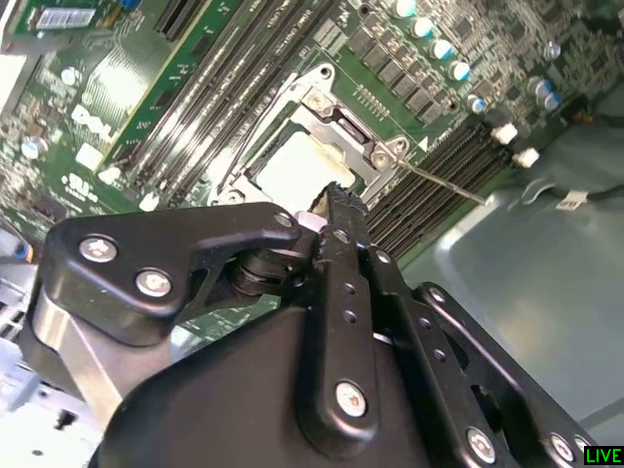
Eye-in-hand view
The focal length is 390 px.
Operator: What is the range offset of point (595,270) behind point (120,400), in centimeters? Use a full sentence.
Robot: Along the optical axis, point (595,270) is offset behind point (120,400) by 10.0 cm.
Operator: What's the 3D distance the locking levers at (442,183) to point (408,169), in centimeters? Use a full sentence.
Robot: The 3D distance between the locking levers at (442,183) and point (408,169) comes to 2.2 cm.
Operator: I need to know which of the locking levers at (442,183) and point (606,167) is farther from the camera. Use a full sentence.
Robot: Of the locking levers at (442,183) and point (606,167), the more distant from the viewpoint is the locking levers at (442,183).
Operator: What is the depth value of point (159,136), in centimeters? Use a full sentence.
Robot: From the lens, point (159,136) is about 20.0 cm away.
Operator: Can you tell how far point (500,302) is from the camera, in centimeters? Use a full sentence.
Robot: Point (500,302) lies at roughly 18.4 cm from the camera.
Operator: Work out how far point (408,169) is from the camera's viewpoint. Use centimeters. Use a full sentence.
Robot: Point (408,169) sits 21.8 cm from the camera.
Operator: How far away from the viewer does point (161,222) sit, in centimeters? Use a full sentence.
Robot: In this image, the depth of point (161,222) is roughly 8.5 cm.
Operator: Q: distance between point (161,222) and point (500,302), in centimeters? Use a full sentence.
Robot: The segment joining point (161,222) and point (500,302) has a length of 16.3 cm.
